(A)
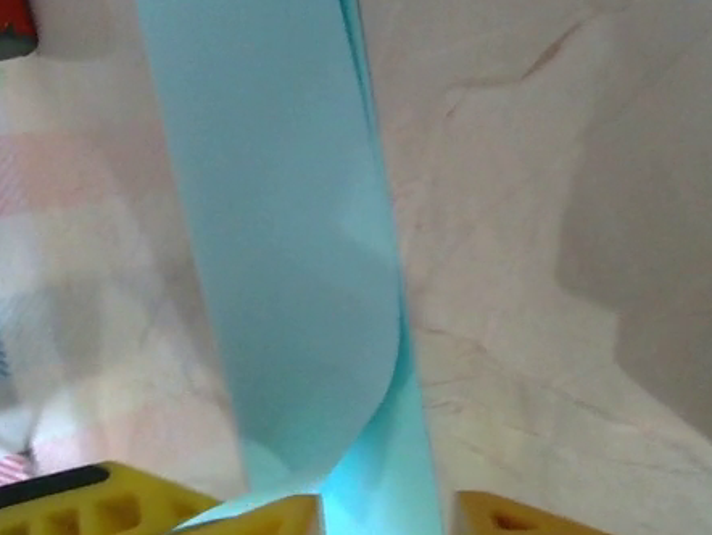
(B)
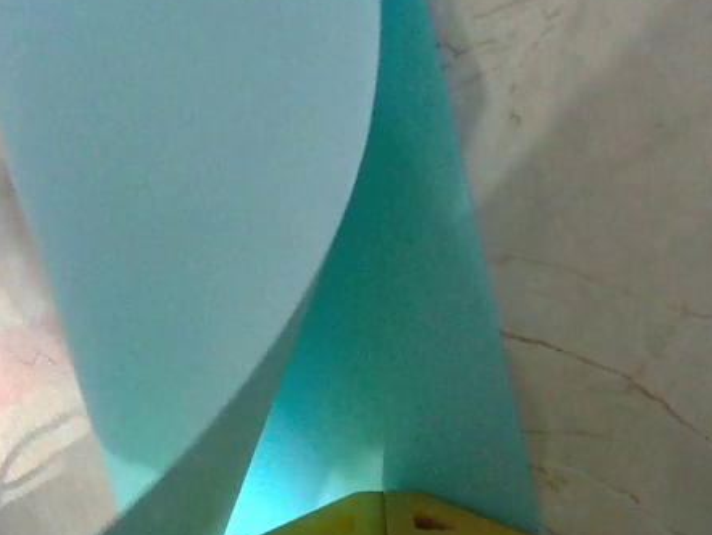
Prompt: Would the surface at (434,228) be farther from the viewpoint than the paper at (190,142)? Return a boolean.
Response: False

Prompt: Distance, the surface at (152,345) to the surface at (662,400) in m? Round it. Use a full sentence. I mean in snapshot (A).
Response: The surface at (152,345) and the surface at (662,400) are 0.23 m apart.

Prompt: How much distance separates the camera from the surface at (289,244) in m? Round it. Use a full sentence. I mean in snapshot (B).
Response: The camera's distance to the surface at (289,244) comes out to 0.08 m.

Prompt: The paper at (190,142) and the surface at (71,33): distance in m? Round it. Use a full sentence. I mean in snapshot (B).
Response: Taking depth into account, the paper at (190,142) and the surface at (71,33) are 0.03 m apart.

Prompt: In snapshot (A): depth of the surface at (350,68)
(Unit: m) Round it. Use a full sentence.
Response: Relative to the camera, the surface at (350,68) sits at a depth of 0.14 m.

